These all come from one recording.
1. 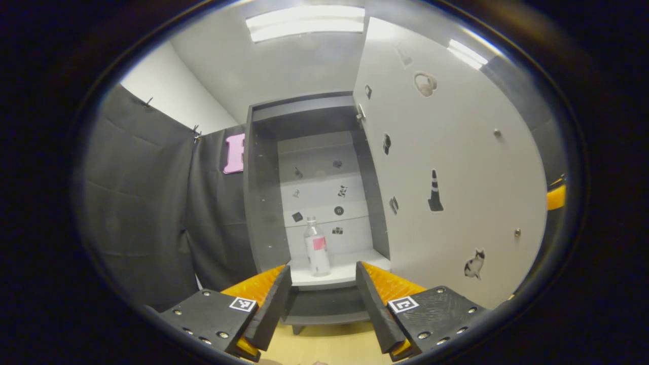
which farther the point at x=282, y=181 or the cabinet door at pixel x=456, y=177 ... The point at x=282, y=181.
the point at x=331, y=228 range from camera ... 0.674 m.
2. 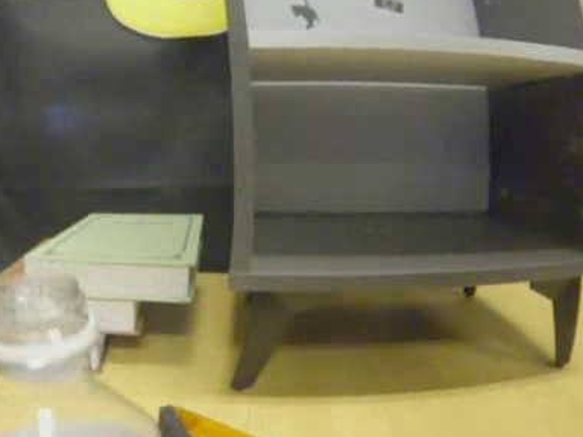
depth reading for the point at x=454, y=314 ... 0.657 m.
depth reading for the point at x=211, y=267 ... 0.854 m.
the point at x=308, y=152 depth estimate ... 0.680 m.
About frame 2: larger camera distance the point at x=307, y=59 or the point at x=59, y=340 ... The point at x=307, y=59.
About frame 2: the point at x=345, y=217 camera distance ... 0.674 m.
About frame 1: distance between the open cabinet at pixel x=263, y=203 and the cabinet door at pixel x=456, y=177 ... 0.511 m.
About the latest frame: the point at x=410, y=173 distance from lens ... 0.713 m.
